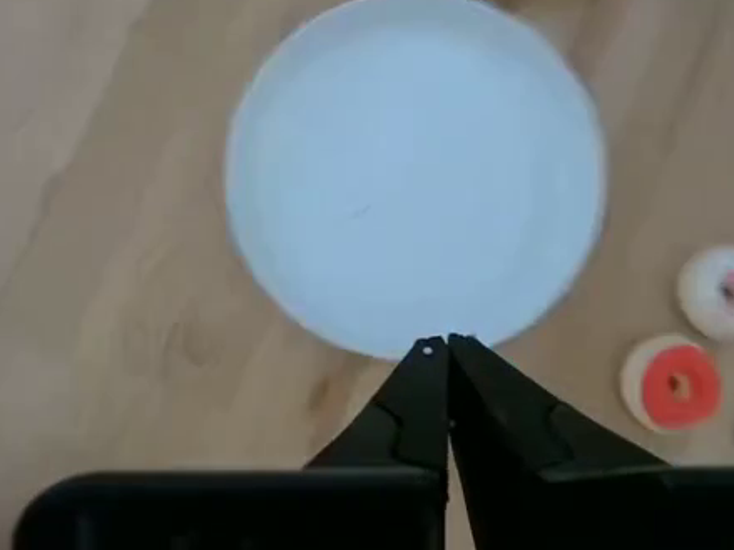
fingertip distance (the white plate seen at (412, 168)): 199 mm
